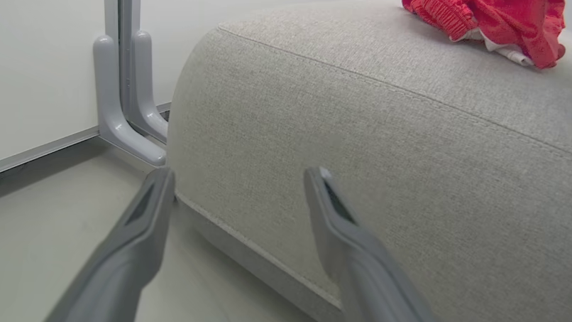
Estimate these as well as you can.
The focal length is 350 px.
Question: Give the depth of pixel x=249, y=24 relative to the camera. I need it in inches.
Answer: Roughly 14.4 inches from the viewpoint.

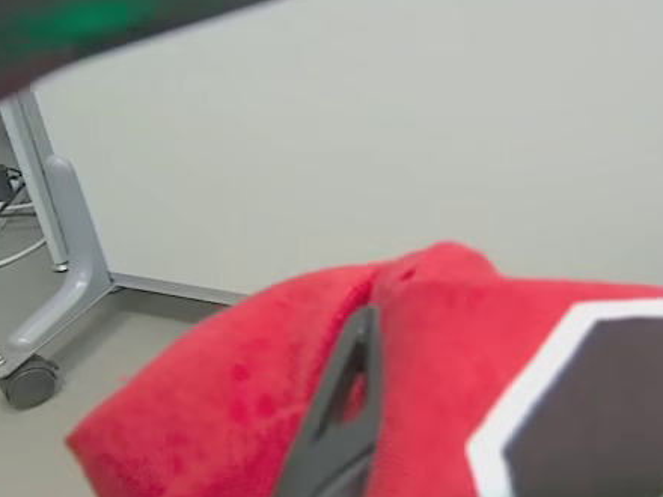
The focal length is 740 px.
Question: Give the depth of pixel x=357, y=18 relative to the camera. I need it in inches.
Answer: Roughly 26.6 inches from the viewpoint.

